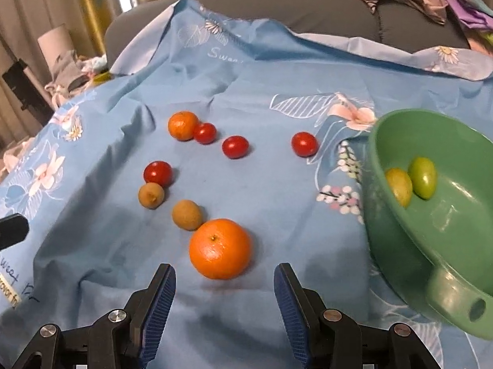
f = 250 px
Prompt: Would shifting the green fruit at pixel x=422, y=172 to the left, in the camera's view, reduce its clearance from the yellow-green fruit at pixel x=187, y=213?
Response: yes

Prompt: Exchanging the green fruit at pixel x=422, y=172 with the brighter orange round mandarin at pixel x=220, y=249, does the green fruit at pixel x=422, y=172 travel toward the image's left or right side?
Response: left

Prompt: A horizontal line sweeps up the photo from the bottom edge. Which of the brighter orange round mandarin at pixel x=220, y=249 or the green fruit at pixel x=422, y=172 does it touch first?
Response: the brighter orange round mandarin

